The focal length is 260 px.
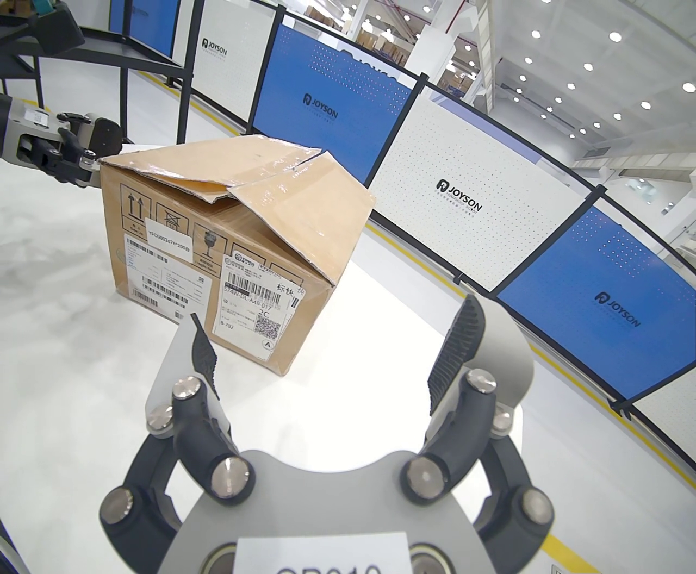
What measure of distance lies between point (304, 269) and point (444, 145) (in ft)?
7.575

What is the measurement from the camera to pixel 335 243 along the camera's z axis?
0.281 m

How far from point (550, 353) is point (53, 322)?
287.3 centimetres

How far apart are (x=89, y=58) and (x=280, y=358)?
0.810m

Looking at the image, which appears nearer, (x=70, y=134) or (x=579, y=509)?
(x=70, y=134)

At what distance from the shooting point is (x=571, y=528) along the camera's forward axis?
3.480 feet

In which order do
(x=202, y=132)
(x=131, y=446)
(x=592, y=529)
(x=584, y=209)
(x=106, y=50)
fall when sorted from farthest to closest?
1. (x=202, y=132)
2. (x=584, y=209)
3. (x=592, y=529)
4. (x=106, y=50)
5. (x=131, y=446)

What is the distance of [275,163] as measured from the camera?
13.47 inches

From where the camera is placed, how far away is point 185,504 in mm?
217

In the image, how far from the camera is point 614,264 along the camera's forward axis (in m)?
1.771

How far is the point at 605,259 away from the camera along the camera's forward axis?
1789 mm

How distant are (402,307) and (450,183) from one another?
1995mm

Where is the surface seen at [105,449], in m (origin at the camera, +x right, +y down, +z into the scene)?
(-0.201, 0.140, 0.221)

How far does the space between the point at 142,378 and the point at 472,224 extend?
2413 mm

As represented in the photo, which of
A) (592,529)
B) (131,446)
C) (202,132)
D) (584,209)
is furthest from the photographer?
(202,132)

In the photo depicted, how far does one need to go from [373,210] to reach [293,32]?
1730 millimetres

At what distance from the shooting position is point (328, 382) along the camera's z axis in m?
0.359

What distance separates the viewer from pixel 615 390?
2014 mm

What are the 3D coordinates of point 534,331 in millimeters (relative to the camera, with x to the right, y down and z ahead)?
(1706, 387, 2210)

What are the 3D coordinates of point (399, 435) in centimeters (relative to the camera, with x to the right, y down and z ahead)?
(8.2, 19.7, 34.7)

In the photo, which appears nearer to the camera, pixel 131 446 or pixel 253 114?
pixel 131 446

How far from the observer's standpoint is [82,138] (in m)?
0.289

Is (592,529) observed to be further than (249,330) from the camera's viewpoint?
Yes
